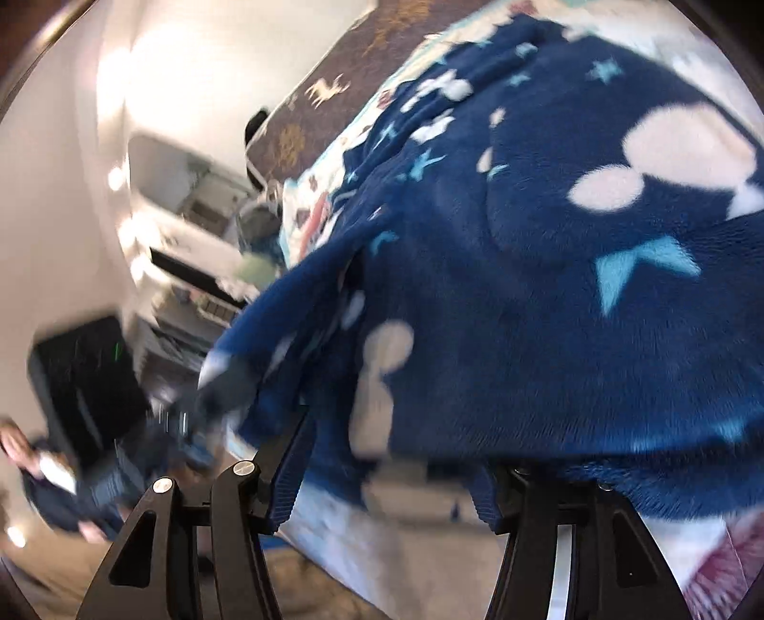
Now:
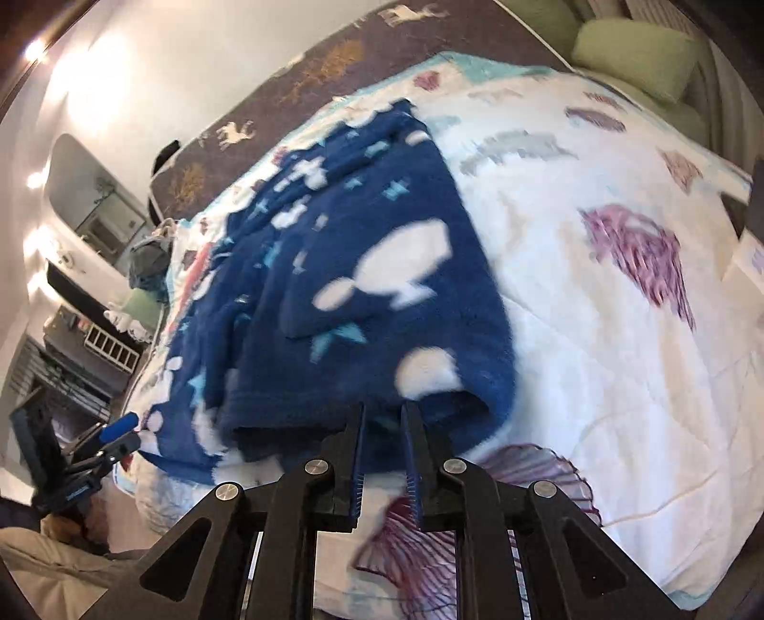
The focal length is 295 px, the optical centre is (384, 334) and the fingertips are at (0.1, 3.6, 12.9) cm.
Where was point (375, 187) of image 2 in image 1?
[561, 76]
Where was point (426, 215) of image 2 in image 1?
[680, 97]
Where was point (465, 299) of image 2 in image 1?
out of view
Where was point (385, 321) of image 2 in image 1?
[728, 239]
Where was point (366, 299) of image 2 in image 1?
[678, 198]
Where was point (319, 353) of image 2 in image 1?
[617, 295]
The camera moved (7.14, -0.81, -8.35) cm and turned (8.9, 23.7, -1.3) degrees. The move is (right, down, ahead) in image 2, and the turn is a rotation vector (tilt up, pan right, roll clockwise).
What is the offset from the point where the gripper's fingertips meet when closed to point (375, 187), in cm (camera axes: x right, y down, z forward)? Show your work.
In image 1: (561, 76)
Lens distortion: too large to triangulate
Depth ≈ 24.7 cm
Right of the camera ≈ -0.9 cm
Down from the camera ≈ -13.5 cm
From the fingertips = (right, down, depth) - fingertips = (-0.9, -13.5, 24.7) - (0.1, 3.6, 12.9) = (-1.0, -17.1, 11.8) cm
Would the fingertips close on that exact spot? no
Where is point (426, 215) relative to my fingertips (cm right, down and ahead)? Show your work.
In image 1: (680, 97)
Lens distortion: too large to triangulate
Depth ≈ 18.4 cm
Right of the camera ≈ 2.8 cm
Down from the camera ≈ -7.9 cm
From the fingertips = (right, down, depth) - fingertips = (2.8, -7.9, 18.4) - (0.1, 3.6, 12.9) = (2.7, -11.5, 5.5) cm
Would the fingertips close on that exact spot? no
